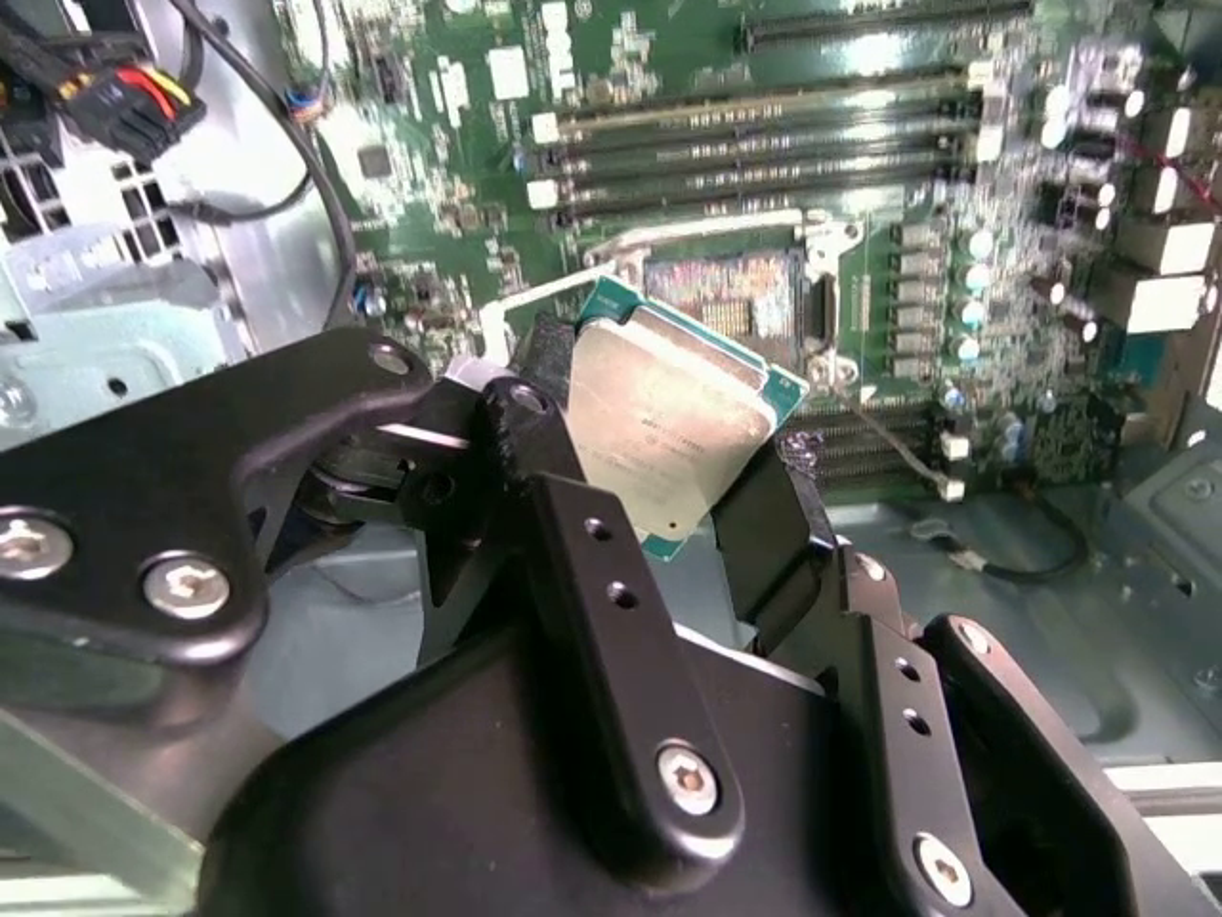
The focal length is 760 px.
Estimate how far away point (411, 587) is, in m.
0.317
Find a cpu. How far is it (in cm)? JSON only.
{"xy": [674, 411], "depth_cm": 15.2}
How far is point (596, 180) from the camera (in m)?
0.266
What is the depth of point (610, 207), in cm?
27.1
